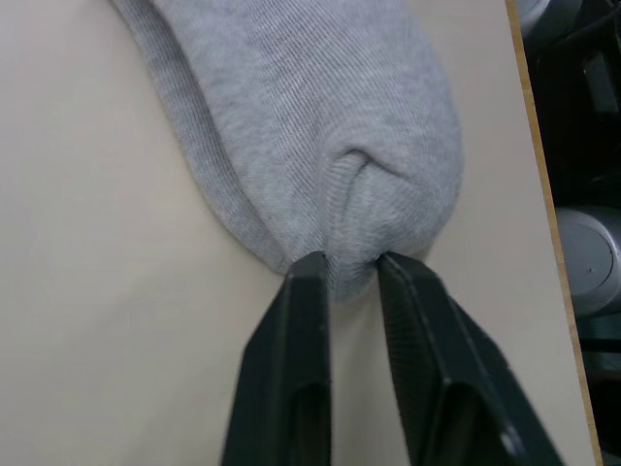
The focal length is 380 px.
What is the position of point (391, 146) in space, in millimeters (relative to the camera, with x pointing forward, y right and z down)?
(93, 20, -21)

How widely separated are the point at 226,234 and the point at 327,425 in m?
0.063

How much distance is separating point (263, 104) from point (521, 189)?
0.089m

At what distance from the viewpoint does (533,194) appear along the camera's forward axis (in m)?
0.131

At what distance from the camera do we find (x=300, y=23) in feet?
0.343

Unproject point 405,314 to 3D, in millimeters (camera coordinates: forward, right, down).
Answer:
(72, 18, 15)

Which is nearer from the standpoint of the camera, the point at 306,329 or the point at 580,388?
the point at 306,329

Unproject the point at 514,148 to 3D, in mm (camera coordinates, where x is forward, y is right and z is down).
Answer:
(129, 70, -29)

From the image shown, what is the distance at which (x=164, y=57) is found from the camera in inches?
4.45

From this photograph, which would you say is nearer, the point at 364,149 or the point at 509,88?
the point at 364,149

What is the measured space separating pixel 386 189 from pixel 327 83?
33 millimetres

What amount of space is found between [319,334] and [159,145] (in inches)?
3.10

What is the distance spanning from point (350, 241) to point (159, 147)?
6.4cm

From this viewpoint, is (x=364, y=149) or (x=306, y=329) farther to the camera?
(x=364, y=149)

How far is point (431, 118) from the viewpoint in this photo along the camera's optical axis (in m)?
0.105

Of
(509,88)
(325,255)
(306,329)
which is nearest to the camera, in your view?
(306,329)

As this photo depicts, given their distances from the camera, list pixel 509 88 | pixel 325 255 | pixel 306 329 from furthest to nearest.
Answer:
pixel 509 88, pixel 325 255, pixel 306 329

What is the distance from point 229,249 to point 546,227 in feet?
0.355

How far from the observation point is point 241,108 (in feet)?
0.351

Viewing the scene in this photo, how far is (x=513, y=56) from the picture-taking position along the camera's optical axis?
145 mm

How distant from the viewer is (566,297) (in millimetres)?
131

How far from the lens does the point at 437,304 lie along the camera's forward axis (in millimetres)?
69

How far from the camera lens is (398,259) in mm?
81
